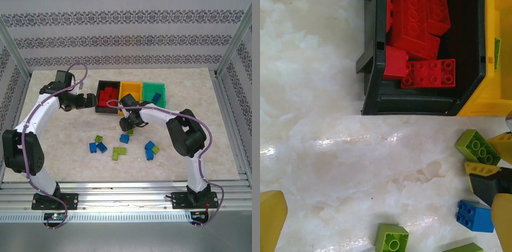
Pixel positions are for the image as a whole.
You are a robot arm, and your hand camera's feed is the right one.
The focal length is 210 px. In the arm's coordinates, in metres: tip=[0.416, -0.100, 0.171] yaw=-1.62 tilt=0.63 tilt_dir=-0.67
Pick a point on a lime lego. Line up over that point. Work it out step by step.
Lime lego: pixel (392, 239)
Where the gripper would land: (335, 162)
Error right in the image: about 0.061 m
Error up in the image: about -0.089 m
Image right, in the arm's axes = (cos(yaw), sin(yaw)) = (cos(-1.62), sin(-1.62)) = (-0.049, -0.999)
Image up, in the arm's axes = (-sin(yaw), cos(yaw)) = (0.999, -0.049)
Move = error right * image right + error up * image up = 0.061 * (-0.049, -0.999) + (-0.089) * (0.999, -0.049) = (-0.092, -0.057) m
Target = tip + move = (0.416, -0.100) + (-0.092, -0.057) = (0.324, -0.157) m
Length of the move = sqrt((-0.092)^2 + (-0.057)^2) = 0.108 m
Lined up before the move (within 0.02 m)? 0.108 >= 0.02, so no
